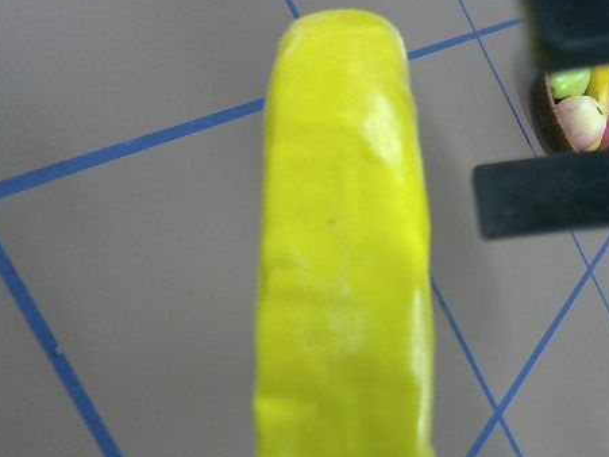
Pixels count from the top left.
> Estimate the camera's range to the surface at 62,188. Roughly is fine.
I'd say 41cm.
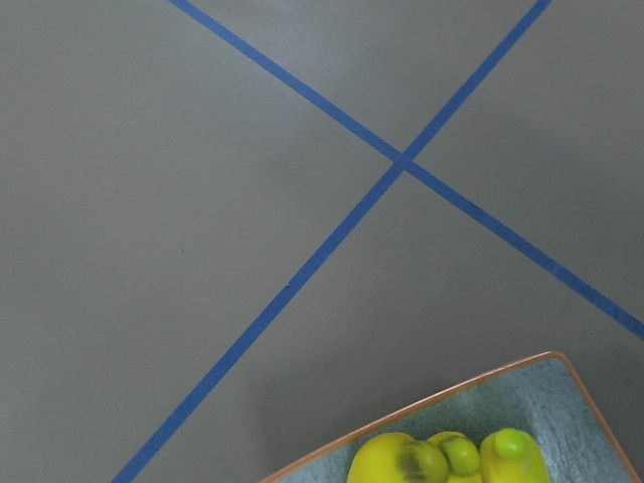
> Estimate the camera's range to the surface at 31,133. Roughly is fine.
I'd say 39cm.
